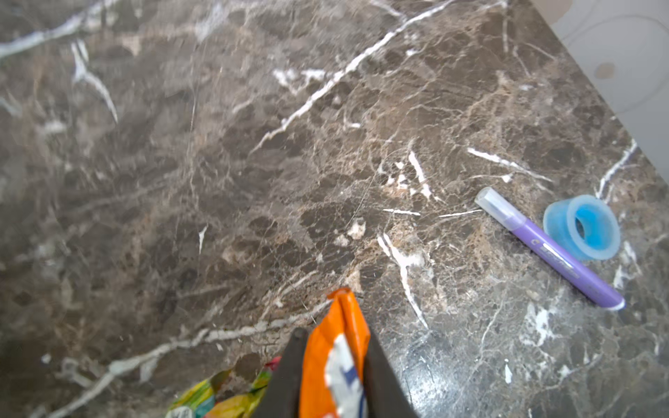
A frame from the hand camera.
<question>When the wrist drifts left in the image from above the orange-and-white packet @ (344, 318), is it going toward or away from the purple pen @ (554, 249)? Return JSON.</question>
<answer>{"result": "away from"}</answer>
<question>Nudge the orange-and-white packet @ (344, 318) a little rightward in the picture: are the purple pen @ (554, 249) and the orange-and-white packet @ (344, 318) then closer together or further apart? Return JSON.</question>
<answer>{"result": "closer together"}</answer>
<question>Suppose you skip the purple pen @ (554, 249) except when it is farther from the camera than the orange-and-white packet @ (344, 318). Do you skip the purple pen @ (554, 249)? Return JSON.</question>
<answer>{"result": "no"}</answer>
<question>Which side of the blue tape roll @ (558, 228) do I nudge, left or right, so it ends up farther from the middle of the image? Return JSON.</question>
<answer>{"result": "left"}</answer>
